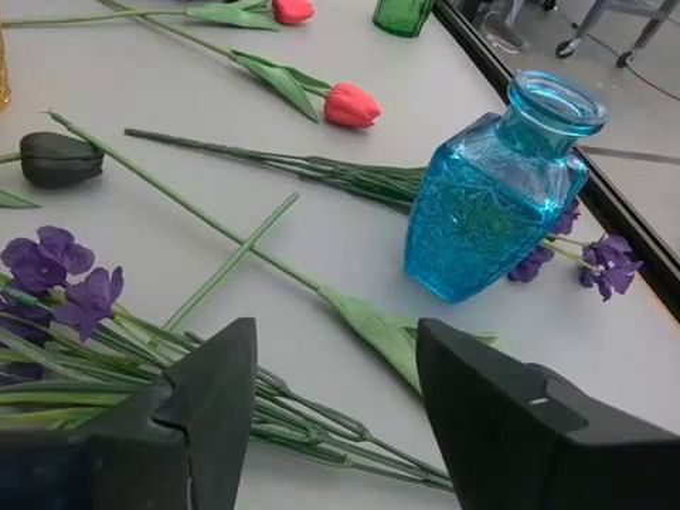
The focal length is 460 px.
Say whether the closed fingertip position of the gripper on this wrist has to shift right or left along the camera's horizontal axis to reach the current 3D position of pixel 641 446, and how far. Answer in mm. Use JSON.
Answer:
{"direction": "right", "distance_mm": 31}

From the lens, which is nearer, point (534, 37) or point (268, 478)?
point (268, 478)

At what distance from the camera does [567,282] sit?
1.090ft

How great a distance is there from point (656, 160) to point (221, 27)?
9.677ft

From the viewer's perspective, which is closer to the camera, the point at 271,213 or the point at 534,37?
the point at 271,213

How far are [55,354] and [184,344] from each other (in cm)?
5.1

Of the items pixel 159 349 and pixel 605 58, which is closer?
pixel 159 349

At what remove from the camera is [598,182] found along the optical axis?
411mm

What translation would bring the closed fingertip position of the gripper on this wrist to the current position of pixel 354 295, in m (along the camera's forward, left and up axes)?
(0.160, -0.008, -0.005)

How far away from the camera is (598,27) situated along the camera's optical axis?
3883 mm

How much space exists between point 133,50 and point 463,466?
42.5cm

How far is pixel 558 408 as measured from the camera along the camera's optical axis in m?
0.07

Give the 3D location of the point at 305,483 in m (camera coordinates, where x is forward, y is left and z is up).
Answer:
(0.189, 0.015, -0.095)

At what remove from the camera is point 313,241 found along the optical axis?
289mm

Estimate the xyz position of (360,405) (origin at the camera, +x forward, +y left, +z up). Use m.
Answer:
(0.221, -0.009, -0.073)

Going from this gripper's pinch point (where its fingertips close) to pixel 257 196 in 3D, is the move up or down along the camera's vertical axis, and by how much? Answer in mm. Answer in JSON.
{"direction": "up", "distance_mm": 58}

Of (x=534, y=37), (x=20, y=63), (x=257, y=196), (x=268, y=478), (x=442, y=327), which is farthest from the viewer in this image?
(x=534, y=37)

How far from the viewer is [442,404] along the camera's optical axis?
0.09 meters

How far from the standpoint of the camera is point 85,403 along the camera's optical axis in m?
0.16

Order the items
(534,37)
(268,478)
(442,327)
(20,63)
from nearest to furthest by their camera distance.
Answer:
1. (442,327)
2. (268,478)
3. (20,63)
4. (534,37)

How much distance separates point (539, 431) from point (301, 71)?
1.417 ft

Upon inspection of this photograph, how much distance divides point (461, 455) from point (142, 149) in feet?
0.95

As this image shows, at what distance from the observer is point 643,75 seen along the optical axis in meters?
3.60

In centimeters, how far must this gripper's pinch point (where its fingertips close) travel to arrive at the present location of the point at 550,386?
4.8

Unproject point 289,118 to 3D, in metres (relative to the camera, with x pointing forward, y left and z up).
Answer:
(0.379, 0.043, 0.114)

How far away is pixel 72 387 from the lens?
0.16 m
